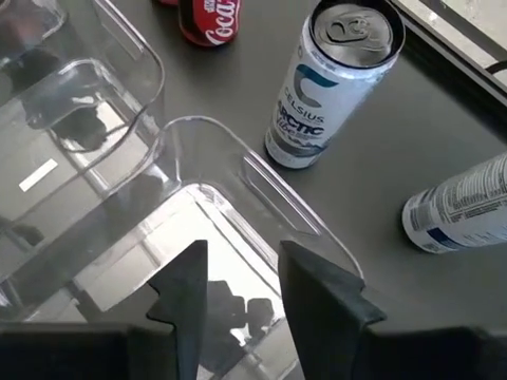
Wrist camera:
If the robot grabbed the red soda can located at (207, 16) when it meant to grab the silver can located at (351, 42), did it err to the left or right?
left
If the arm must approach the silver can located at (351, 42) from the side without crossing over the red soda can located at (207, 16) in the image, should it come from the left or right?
right
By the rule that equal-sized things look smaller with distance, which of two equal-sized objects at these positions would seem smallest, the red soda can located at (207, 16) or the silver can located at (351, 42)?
the red soda can
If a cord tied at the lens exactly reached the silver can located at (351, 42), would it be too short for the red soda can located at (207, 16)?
yes
